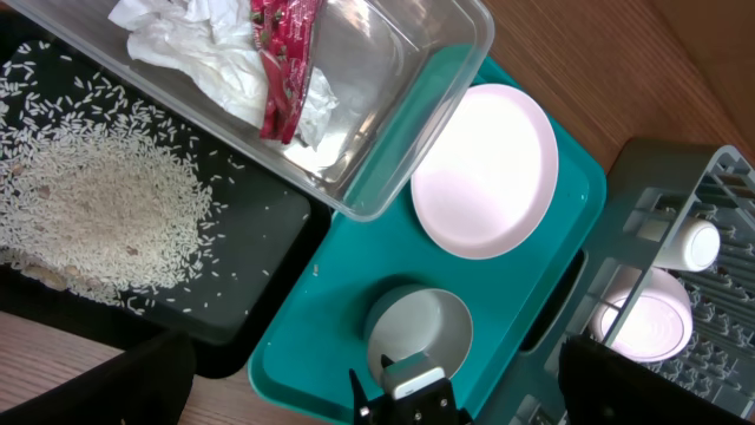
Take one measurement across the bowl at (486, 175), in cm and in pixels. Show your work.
True span ≈ 18.3 cm
Opposite edges: (444, 248), (537, 104)
Span in the image = sqrt((537 - 444)^2 + (248 - 104)^2) = 171 px
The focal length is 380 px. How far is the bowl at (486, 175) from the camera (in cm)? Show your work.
Depth = focal length * true span / span in the image = 380 * 18.3 / 171 = 40.7 cm
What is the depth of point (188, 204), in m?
0.332
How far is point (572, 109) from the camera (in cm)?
46.0
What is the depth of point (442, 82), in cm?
31.2
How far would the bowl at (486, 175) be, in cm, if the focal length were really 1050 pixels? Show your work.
Depth = focal length * true span / span in the image = 1050 * 18.3 / 171 = 112.4 cm
